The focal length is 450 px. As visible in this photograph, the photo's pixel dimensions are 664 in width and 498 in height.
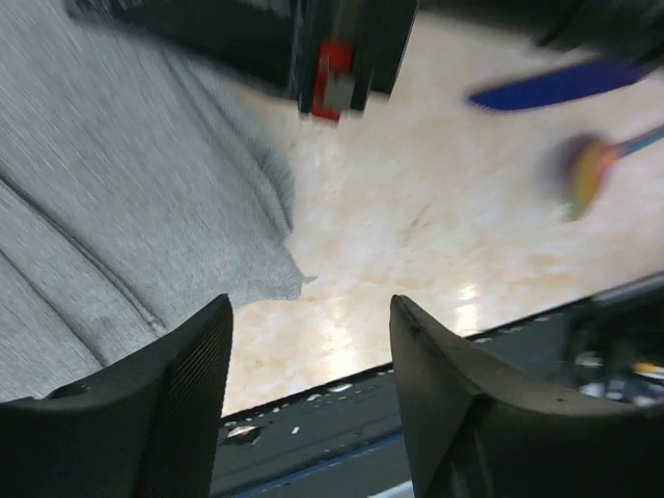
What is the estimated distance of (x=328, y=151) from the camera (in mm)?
212

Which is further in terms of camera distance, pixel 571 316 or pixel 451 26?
pixel 571 316

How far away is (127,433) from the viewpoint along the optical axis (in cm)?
6.1

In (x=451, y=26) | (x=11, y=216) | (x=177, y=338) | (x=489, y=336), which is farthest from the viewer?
(x=489, y=336)

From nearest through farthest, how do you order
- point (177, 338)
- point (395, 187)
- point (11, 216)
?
1. point (177, 338)
2. point (11, 216)
3. point (395, 187)

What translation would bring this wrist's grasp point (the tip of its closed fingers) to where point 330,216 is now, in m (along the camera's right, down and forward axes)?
(0.006, -0.036, 0.078)

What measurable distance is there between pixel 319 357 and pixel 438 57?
0.173m

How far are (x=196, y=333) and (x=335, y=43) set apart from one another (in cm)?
7.4

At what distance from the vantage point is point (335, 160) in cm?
21.5

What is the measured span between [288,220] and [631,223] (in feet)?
0.826

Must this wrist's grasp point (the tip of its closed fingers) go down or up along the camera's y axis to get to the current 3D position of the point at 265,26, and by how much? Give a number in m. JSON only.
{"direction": "up", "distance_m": 0.078}

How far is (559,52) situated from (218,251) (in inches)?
6.18

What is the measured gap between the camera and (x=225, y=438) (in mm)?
263

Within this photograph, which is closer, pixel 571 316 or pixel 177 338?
pixel 177 338

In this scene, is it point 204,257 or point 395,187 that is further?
point 395,187

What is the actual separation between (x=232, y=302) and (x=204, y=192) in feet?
0.196

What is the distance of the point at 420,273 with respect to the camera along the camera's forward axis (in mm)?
267

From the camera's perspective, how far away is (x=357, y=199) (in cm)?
22.9

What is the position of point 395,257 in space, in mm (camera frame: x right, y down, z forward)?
(36, 5, 255)

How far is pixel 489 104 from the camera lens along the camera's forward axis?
0.232 meters

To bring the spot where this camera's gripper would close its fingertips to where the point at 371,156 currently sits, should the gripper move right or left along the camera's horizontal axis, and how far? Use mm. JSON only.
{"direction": "right", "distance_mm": 26}

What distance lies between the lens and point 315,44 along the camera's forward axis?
0.333 ft

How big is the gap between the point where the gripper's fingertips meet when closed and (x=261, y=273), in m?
0.083

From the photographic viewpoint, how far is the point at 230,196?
203mm

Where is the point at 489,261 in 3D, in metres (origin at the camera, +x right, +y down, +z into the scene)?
(0.098, 0.008, 0.285)

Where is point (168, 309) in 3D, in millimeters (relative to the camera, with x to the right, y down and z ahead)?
(-80, 30, 215)

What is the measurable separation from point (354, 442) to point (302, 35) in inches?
10.84
